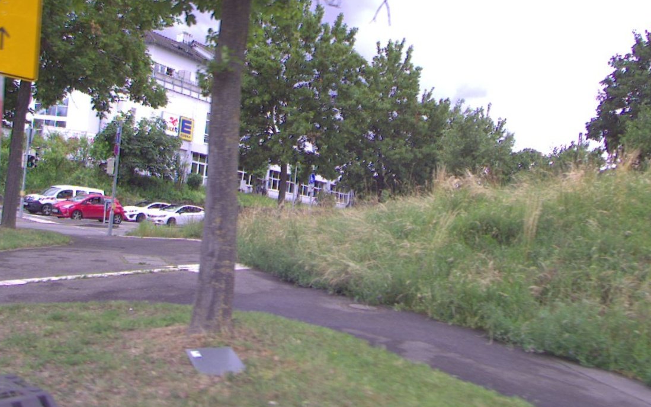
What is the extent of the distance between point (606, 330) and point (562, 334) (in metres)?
0.56

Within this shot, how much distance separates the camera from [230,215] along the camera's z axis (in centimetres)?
569

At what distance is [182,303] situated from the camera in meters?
8.14

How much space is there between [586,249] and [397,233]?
4108 mm

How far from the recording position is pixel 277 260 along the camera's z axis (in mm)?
11682

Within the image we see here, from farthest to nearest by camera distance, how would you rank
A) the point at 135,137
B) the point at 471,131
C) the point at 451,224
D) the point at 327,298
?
the point at 135,137 > the point at 471,131 > the point at 451,224 > the point at 327,298

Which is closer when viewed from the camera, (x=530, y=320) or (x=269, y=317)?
(x=269, y=317)

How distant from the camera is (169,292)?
8.81 meters

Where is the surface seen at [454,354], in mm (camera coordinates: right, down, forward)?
(1472, 1667, 6652)

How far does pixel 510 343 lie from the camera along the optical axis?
7.55 meters

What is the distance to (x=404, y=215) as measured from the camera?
1378 cm

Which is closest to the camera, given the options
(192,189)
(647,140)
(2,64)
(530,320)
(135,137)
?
(2,64)

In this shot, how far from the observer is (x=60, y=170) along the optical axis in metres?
40.3

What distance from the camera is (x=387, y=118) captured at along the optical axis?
37.7 meters

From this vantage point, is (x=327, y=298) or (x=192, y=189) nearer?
(x=327, y=298)

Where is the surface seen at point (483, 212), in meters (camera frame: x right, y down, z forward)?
(3.22, 0.19, 11.96)

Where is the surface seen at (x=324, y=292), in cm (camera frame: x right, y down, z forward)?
(-2, 156, 1046)

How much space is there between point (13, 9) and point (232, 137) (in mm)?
2493

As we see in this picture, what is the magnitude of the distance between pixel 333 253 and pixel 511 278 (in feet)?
14.8

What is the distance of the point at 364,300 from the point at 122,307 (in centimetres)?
427

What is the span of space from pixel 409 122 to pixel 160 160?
19.1 m

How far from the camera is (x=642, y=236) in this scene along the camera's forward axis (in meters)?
9.61

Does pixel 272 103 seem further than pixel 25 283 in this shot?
Yes
